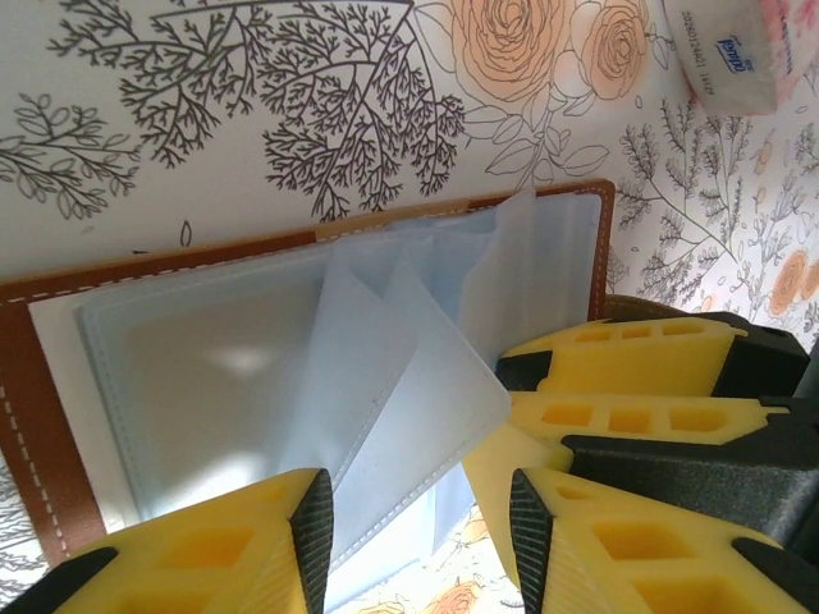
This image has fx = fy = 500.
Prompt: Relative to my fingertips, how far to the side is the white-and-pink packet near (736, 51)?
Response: right by 0.090 meters

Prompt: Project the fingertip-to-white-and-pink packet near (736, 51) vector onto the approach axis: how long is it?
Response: 0.090 meters

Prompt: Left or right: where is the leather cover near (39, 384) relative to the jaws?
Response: left

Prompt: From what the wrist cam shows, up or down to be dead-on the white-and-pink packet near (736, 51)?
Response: up

